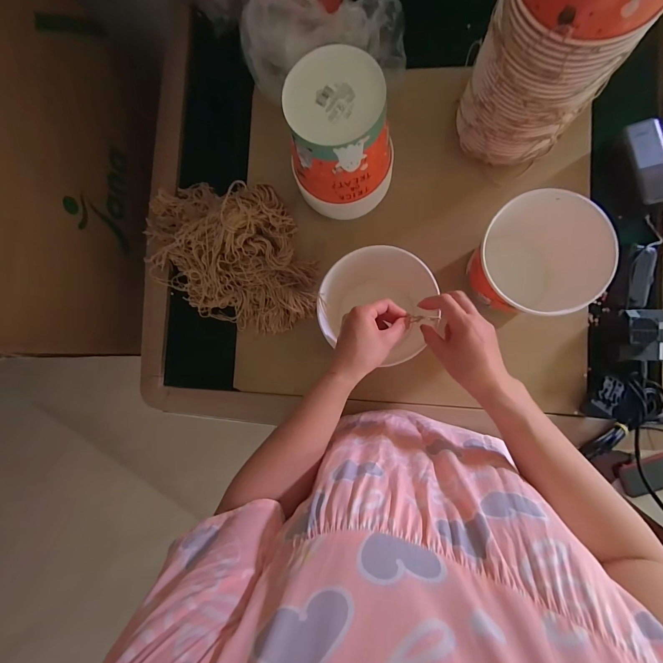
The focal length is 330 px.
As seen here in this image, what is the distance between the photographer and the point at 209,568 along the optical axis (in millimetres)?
255

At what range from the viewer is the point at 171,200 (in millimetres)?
597

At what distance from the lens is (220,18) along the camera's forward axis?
619 millimetres

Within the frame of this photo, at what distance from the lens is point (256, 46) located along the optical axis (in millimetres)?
524

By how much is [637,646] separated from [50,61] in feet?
3.35

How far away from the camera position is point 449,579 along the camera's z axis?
221 mm

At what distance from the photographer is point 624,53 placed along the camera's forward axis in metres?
0.37

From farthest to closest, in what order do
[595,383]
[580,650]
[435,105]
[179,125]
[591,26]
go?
1. [179,125]
2. [435,105]
3. [595,383]
4. [591,26]
5. [580,650]

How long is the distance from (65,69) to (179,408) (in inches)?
26.06

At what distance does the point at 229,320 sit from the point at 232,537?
389 mm

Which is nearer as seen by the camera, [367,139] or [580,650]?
[580,650]

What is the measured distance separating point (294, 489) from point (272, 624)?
6.32 inches

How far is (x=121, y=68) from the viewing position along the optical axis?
28.71 inches

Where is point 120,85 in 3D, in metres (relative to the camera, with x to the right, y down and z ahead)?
(-0.466, -0.542, 0.726)

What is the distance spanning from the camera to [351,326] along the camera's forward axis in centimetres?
37.7

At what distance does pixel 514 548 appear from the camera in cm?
24.4

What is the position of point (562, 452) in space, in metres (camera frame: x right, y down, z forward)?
(0.233, 0.123, 0.333)

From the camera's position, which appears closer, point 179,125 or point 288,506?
point 288,506

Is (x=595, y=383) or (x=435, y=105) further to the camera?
(x=435, y=105)

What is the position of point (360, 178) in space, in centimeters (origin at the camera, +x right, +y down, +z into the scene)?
(4.2, -22.3, 47.9)

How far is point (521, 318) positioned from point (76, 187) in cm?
81.2

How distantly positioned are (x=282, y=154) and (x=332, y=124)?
22.3 centimetres

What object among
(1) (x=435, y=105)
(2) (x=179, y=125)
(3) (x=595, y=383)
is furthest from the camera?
(2) (x=179, y=125)
